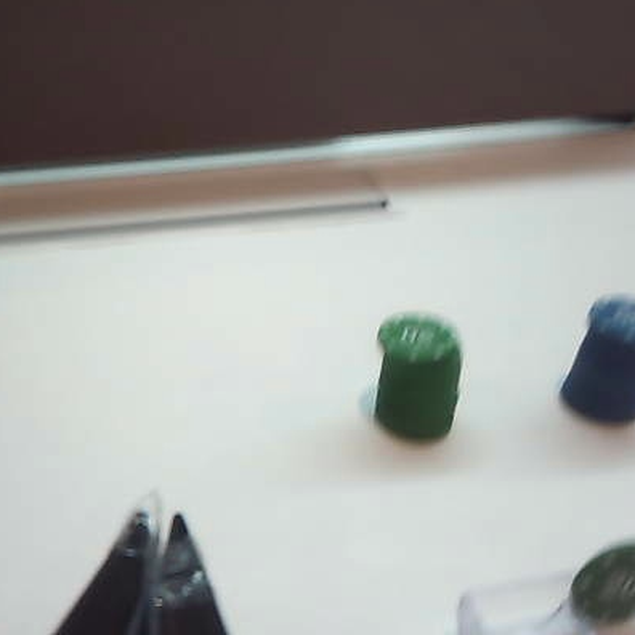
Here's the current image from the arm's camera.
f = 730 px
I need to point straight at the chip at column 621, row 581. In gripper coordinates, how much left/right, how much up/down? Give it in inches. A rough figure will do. right by 6 inches / down by 6 inches
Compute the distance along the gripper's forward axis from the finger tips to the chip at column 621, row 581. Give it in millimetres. 112 millimetres
